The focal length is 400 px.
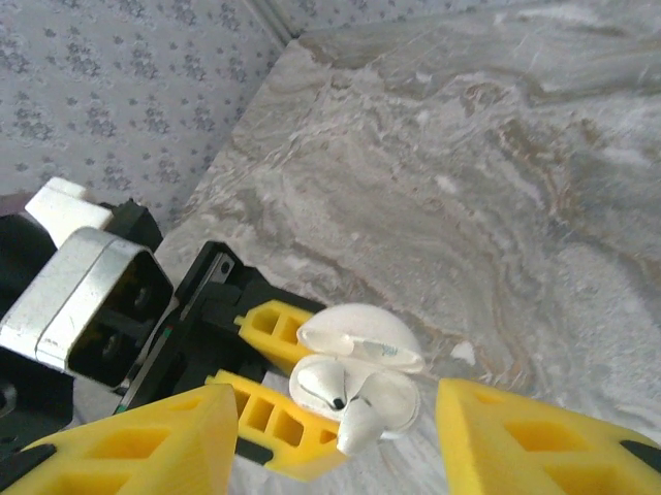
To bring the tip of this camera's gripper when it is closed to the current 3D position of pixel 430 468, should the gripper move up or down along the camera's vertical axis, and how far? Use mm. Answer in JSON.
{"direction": "down", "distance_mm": 139}

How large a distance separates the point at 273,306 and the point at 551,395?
23.9 cm

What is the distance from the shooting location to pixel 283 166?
1.917ft

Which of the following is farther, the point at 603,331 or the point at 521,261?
the point at 521,261

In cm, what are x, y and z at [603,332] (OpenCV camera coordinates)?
(20.1, 6.4, 29.6)

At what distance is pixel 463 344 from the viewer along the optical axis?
344mm

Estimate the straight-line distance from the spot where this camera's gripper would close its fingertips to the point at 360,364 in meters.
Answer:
0.053

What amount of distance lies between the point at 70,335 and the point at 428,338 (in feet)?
0.969

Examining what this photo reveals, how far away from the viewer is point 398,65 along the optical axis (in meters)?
0.556

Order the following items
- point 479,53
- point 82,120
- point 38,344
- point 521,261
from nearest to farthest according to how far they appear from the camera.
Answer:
point 38,344 → point 521,261 → point 479,53 → point 82,120

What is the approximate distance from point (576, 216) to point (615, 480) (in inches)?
13.30

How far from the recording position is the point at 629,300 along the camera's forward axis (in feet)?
0.973

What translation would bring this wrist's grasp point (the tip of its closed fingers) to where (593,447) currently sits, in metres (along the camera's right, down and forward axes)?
(0.039, -0.005, -0.032)

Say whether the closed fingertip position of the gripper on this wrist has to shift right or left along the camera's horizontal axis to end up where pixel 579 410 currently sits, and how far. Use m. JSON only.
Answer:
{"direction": "right", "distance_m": 0.174}

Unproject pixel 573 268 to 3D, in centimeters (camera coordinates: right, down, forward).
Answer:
(19.7, 1.8, 32.6)

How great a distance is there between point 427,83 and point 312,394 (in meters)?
0.468

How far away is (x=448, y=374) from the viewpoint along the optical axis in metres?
0.340

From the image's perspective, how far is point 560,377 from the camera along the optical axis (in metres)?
0.298

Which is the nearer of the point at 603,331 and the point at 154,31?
the point at 603,331

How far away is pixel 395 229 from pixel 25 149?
1.670ft

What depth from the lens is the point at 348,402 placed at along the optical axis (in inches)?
5.40

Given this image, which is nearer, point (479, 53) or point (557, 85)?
point (557, 85)

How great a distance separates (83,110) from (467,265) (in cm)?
57.0

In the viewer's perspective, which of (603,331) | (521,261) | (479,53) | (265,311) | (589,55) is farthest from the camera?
(479,53)

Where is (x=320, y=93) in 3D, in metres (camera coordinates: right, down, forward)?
(-0.018, -0.237, 0.619)

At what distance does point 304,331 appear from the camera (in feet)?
0.483

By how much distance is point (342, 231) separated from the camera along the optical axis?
1.545 feet
